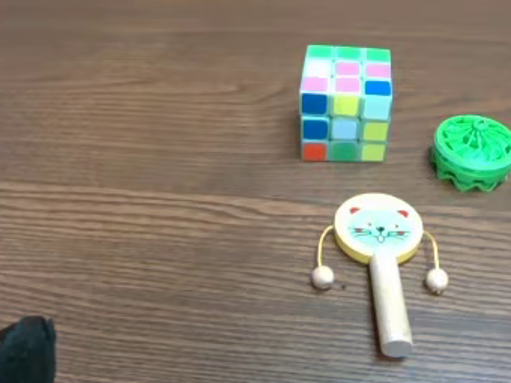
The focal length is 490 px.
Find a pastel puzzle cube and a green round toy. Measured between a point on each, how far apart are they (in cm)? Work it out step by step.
Pastel puzzle cube: at (346, 92), depth ≈ 29.6 cm
Green round toy: at (477, 144), depth ≈ 31.1 cm
Difference in the image plane ≈ 9.1 cm
Depth difference = 31.1 - 29.6 = 1.5 cm
Distance = sqrt(difference in the image plane^2 + depth difference^2) = sqrt(9.1^2 + 1.5^2) = 9.2 cm
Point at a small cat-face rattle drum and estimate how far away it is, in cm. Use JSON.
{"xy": [379, 230], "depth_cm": 27.9}
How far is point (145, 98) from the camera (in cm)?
38.7
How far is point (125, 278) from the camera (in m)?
0.269
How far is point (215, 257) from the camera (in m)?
0.278
